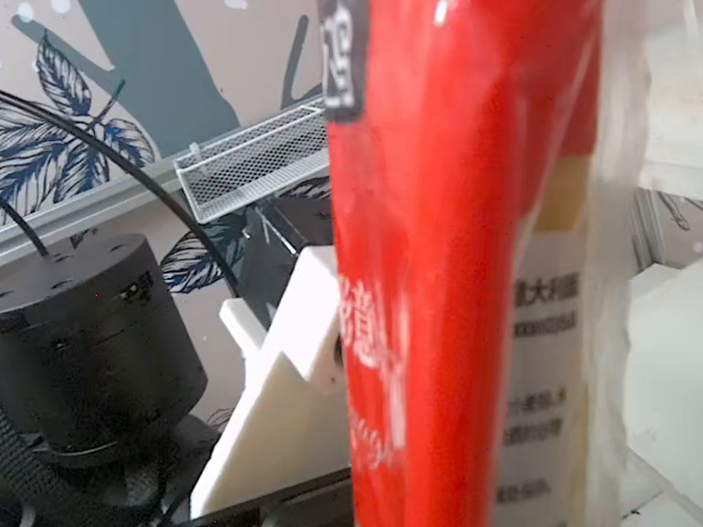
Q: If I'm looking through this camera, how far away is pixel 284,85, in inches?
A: Roughly 28.4 in.
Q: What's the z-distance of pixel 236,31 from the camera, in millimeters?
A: Close to 702 mm.
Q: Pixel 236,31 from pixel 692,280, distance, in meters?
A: approx 0.517 m
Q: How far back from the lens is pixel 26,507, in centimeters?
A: It's about 24.2 cm away.
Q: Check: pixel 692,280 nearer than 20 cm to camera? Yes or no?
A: No.
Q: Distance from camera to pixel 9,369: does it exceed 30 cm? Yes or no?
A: No.
